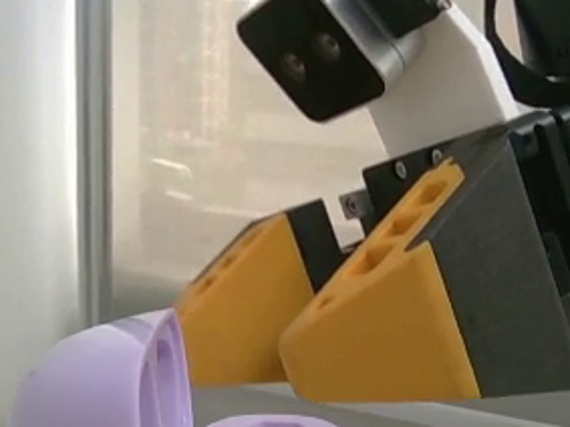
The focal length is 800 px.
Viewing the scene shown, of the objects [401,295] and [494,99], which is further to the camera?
[494,99]

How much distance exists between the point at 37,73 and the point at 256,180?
273 mm

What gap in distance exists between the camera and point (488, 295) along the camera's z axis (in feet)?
0.547

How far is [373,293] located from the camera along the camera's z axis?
16.2cm

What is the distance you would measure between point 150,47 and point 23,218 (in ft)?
0.826

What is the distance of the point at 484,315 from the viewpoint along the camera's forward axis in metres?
0.165

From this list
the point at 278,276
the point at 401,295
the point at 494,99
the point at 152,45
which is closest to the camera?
the point at 401,295

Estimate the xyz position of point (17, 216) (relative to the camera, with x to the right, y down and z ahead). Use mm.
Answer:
(-302, 4, 891)

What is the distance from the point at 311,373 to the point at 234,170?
2.561 ft

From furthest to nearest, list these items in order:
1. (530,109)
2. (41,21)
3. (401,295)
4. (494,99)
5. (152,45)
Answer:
(152,45) → (41,21) → (530,109) → (494,99) → (401,295)

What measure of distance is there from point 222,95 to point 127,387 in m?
0.878

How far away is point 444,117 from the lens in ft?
0.785

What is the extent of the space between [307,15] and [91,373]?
0.166 metres

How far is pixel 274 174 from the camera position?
921mm

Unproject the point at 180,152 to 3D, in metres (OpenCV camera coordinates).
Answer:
(-0.127, -0.072, 0.968)

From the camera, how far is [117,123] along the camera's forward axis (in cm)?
95.8

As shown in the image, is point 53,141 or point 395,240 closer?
point 395,240

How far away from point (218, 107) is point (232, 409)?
14.37 inches

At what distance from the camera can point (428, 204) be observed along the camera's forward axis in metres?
0.181

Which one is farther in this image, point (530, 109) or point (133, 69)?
point (133, 69)

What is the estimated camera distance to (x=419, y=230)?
170mm

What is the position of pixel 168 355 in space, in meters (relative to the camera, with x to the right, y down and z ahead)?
(-0.014, 0.016, 0.090)

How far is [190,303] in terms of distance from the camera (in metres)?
0.239
